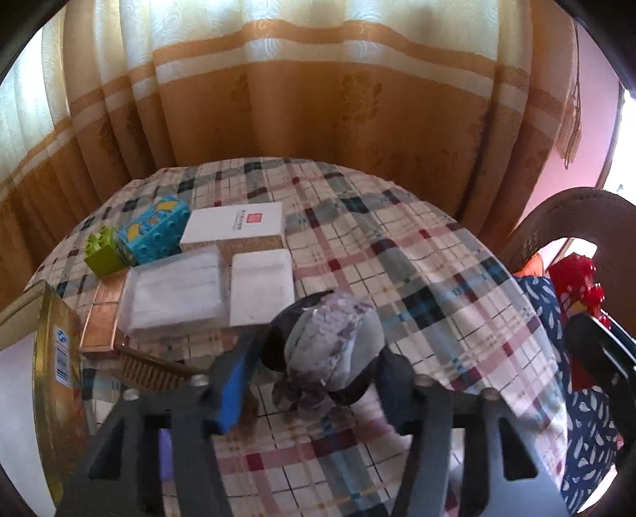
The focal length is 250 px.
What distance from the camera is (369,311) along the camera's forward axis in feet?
0.32

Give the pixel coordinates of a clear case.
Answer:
(174, 294)

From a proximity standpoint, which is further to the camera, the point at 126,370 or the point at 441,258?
the point at 441,258

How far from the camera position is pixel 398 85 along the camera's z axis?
0.26 m

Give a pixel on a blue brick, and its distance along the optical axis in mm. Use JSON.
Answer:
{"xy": [155, 230], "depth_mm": 164}

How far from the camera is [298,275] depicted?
0.17m

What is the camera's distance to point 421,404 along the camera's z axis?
6.5 centimetres

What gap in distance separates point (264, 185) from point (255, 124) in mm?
156

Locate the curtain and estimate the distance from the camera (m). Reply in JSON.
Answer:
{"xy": [318, 119], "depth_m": 0.332}

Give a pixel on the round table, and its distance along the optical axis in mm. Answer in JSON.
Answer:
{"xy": [397, 254], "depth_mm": 165}

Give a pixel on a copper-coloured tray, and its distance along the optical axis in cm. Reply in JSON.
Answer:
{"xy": [103, 318], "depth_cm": 12.5}

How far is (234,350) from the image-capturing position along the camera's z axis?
0.09 m

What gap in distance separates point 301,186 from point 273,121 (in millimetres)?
160

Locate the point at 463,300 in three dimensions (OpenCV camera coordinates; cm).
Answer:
(10.3, 1.9, 14.1)

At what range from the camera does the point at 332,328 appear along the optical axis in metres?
0.09

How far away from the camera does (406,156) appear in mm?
367

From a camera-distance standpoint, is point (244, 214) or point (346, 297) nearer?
point (346, 297)

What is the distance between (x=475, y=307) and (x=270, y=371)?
138mm

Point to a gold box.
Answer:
(55, 358)

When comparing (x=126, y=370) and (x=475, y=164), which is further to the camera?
(x=475, y=164)

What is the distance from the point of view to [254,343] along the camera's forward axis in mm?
98

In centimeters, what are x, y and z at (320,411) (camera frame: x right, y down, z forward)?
(0.4, 6.2, 9.7)

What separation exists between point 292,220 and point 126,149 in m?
0.44
